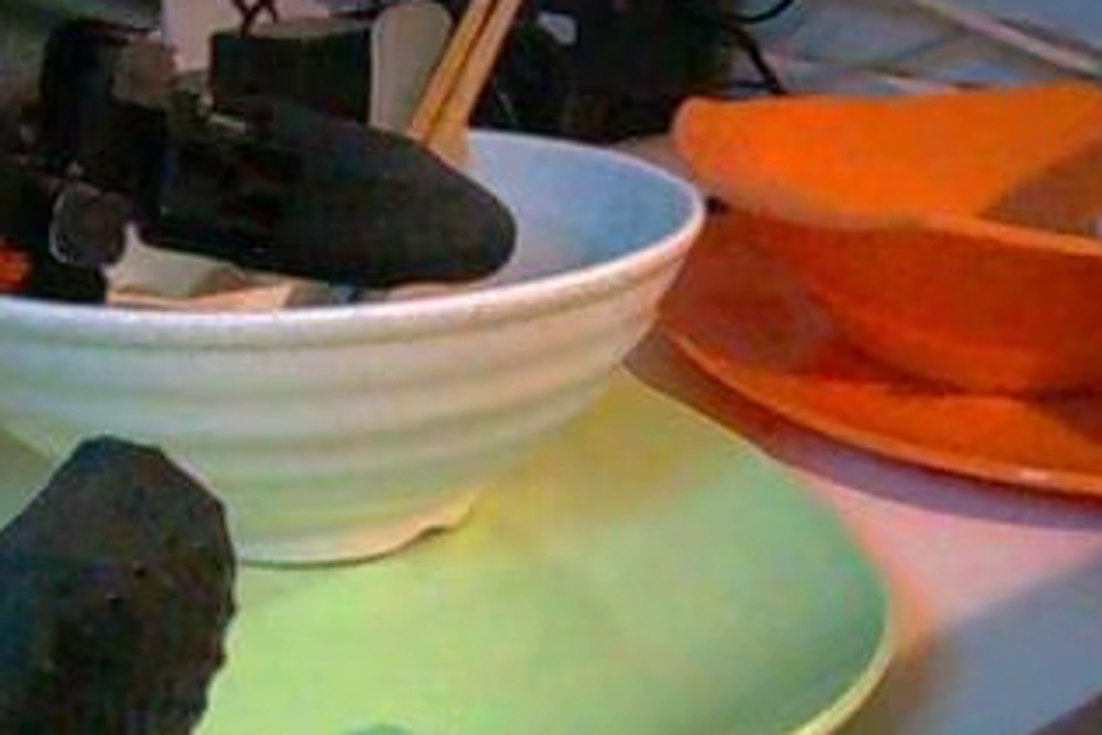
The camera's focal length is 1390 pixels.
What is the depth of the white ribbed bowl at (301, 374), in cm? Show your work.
Actual size ≈ 11.3 cm
Edge pixels: (28, 443), (666, 284)
Apparent size = √((666 − 28)² + (443 − 284)²) = 658 px
Distance = focal length × actual size ÷ apparent size = 1390 × 11.3 ÷ 658 = 23.9 cm
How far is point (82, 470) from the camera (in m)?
0.091
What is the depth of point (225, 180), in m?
0.237
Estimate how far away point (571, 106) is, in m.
0.628
